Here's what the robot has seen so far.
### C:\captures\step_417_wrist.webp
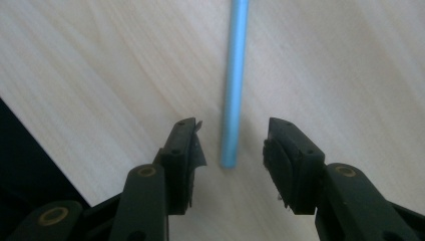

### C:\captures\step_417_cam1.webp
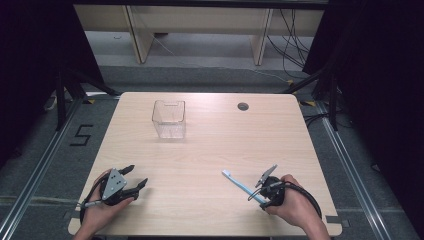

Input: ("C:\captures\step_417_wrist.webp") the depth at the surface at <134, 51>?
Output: 4.9 in
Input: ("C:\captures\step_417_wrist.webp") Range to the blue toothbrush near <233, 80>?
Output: 4.9 in
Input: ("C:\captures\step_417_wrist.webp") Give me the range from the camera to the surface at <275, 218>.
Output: 5.5 in
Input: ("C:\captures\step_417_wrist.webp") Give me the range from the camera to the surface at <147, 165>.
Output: 2.8 in
